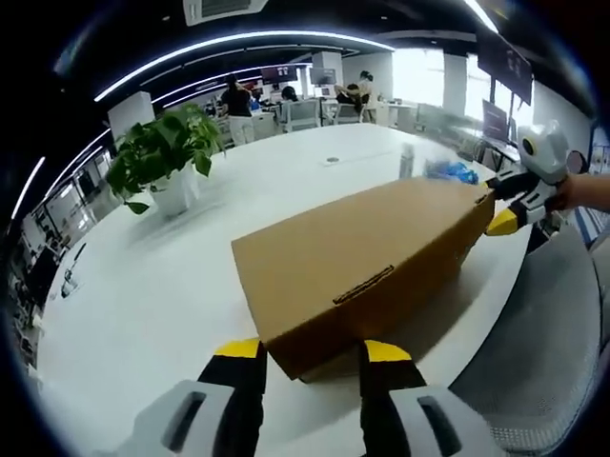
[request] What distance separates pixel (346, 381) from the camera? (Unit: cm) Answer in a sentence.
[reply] The z-distance from the camera to pixel (346, 381) is 17.8cm.
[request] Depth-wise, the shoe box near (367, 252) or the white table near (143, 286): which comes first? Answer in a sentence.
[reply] Of the shoe box near (367, 252) and the white table near (143, 286), the camera is closer to the shoe box.
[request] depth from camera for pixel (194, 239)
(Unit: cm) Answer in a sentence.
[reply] From where the picture was taken, pixel (194, 239) is about 37.5cm away.
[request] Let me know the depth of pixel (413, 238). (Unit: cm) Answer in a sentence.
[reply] In camera coordinates, pixel (413, 238) has a depth of 12.8cm.
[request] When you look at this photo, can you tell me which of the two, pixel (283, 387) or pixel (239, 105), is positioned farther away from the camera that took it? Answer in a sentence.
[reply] Between pixel (239, 105) and pixel (283, 387), the one that lies farther from the camera is pixel (239, 105).
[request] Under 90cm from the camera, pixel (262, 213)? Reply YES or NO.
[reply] YES
